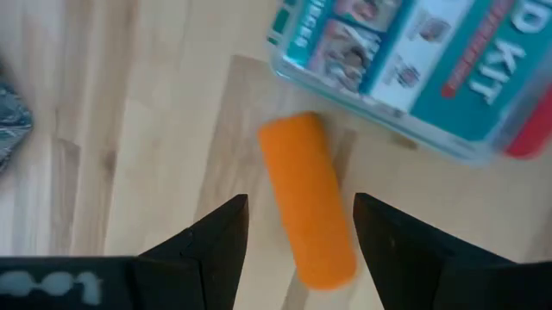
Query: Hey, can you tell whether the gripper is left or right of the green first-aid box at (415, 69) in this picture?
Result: left
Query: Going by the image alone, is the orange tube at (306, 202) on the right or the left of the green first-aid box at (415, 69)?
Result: left
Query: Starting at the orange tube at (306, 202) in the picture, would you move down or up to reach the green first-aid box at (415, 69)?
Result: up
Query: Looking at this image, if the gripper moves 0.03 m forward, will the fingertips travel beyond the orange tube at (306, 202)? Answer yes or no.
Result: no
